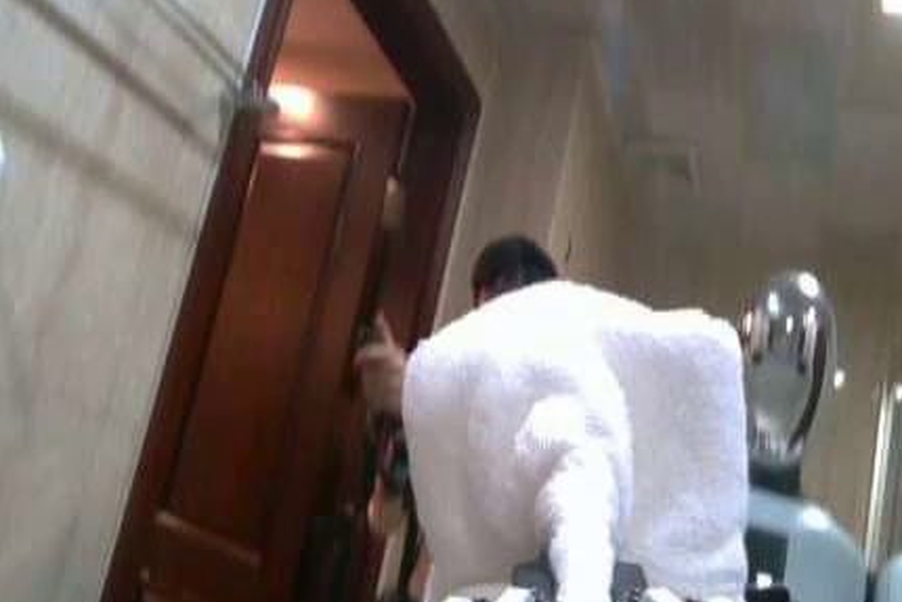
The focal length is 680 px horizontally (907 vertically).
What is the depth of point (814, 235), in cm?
246.8
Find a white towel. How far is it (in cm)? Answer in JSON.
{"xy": [573, 416], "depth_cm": 18.8}
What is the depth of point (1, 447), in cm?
88.5
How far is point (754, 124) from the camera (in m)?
2.086
